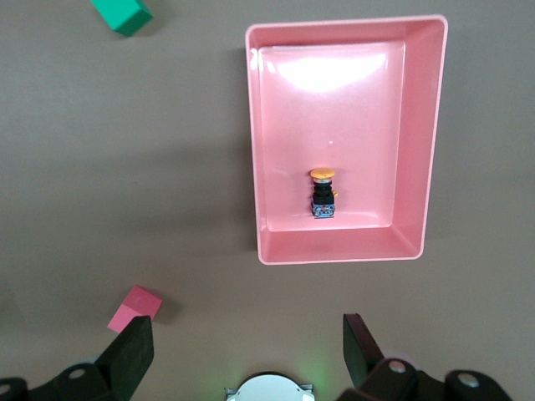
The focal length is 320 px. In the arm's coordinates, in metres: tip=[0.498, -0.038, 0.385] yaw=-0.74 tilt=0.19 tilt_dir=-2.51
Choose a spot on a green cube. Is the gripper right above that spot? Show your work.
Green cube: pixel (123, 14)
Going straight down, the gripper lands at: (268, 167)
Error right in the picture ≈ -0.188 m
Error up in the picture ≈ 0.218 m
Picture right, in the arm's axes = (cos(yaw), sin(yaw)) = (cos(-0.74), sin(-0.74)) = (0.738, -0.674)
Picture up, in the arm's axes = (-sin(yaw), cos(yaw)) = (0.674, 0.738)
Move = error right * picture right + error up * picture up = -0.188 * (0.738, -0.674) + 0.218 * (0.674, 0.738) = (0.008, 0.288) m
Goal = tip + move = (0.498, -0.038) + (0.008, 0.288) = (0.506, 0.250) m
Length of the move = sqrt(0.008^2 + 0.288^2) = 0.288 m
Lined up (within 0.02 m)? 0.288 >= 0.02, so no
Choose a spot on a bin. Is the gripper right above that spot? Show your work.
Bin: pixel (255, 167)
Going straight down, the gripper lands at: (268, 167)
Error right in the picture ≈ -0.015 m
Error up in the picture ≈ 0.020 m
Picture right, in the arm's axes = (cos(yaw), sin(yaw)) = (cos(-0.74), sin(-0.74)) = (0.738, -0.674)
Picture up, in the arm's axes = (-sin(yaw), cos(yaw)) = (0.674, 0.738)
Move = error right * picture right + error up * picture up = -0.015 * (0.738, -0.674) + 0.020 * (0.674, 0.738) = (0.002, 0.025) m
Goal = tip + move = (0.498, -0.038) + (0.002, 0.025) = (0.500, -0.013) m
Length of the move = sqrt(0.002^2 + 0.025^2) = 0.025 m
Lined up (within 0.02 m)? 0.025 >= 0.02, so no
